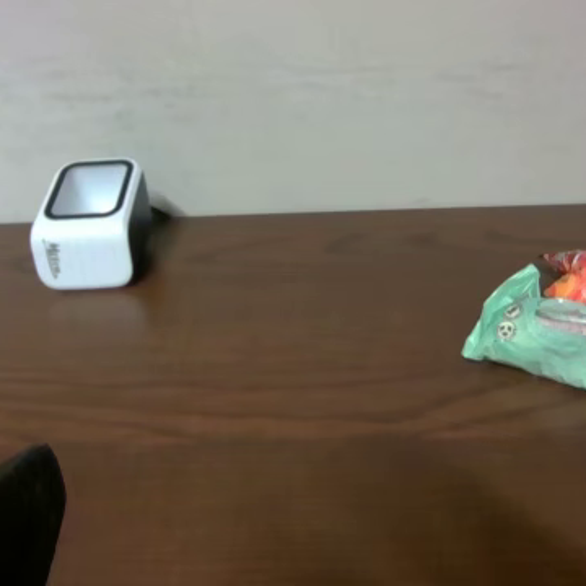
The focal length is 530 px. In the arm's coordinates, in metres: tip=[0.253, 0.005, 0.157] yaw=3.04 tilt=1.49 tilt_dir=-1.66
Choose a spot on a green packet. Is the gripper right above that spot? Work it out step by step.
Green packet: at (583, 347)
Where the gripper would land: below the picture
Offset right in the picture ≈ 0.162 m
Offset up in the picture ≈ 0.208 m
Picture right, in the arm's axes = (cos(yaw), sin(yaw)) = (cos(3.04), sin(3.04)) = (-0.995, 0.101)
Picture up, in the arm's axes = (-sin(yaw), cos(yaw)) = (-0.101, -0.995)
Move = offset right · picture right + offset up · picture up = 0.162 · (-0.995, 0.101) + 0.208 · (-0.101, -0.995) = (-0.182, -0.191) m
Goal = tip + move = (0.253, 0.005) + (-0.182, -0.191) = (0.071, -0.186) m
Distance to move = √((-0.182)² + (-0.191)²) = 0.264 m
Lined up (within 0.02 m)? 0.264 ≥ 0.02, so no
